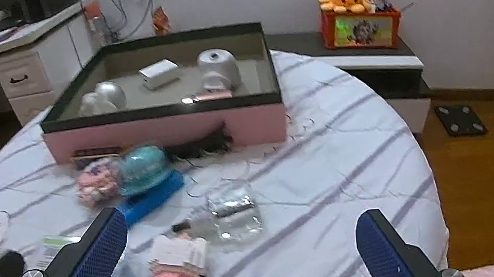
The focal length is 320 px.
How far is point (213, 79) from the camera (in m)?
0.400
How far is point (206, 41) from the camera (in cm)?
50.7
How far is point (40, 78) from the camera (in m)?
1.100
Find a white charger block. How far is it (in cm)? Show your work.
Position in the image: (163, 71)
Opposite edges: (143, 81), (178, 65)
Size in the image = √((178 - 143)² + (81 - 65)²) = 38 px
Actual size ≈ 5.7 cm
Distance from the camera = focal length · actual size / size in the image = 320 · 5.7 / 38 = 48.0 cm
